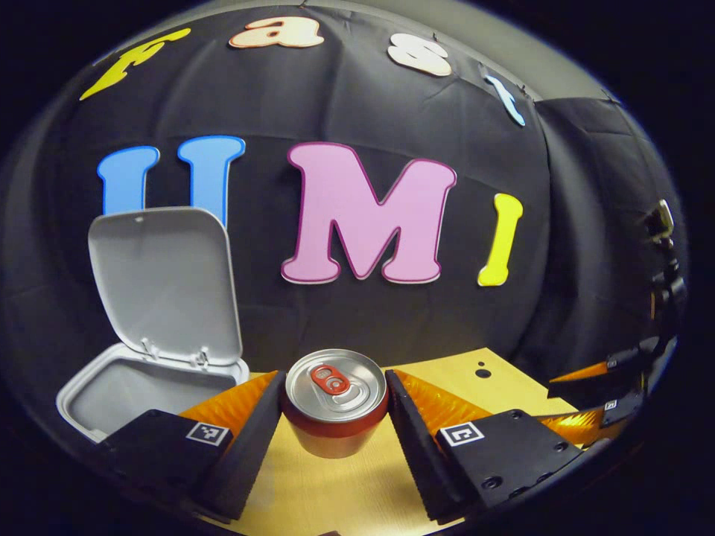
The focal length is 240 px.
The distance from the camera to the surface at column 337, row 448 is 11 cm.
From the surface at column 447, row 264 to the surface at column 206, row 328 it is 52 cm.
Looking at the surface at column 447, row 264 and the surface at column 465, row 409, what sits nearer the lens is the surface at column 465, row 409.
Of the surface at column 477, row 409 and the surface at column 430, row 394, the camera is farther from the surface at column 430, row 394.
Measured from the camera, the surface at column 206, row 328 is 22 cm away.
